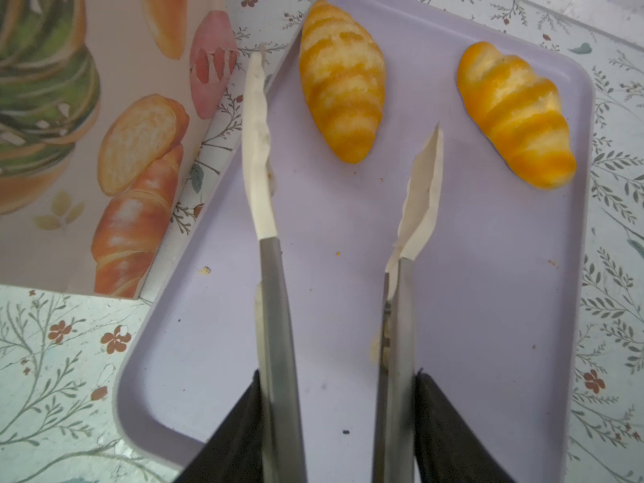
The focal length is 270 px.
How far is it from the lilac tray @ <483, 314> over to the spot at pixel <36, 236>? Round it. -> 25 cm
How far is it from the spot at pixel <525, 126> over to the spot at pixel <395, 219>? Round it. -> 12 cm
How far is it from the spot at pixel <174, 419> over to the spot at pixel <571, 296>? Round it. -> 28 cm
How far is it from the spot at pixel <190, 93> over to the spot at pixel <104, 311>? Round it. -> 14 cm
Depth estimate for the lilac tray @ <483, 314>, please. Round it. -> 19 cm
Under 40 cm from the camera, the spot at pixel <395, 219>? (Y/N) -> Y
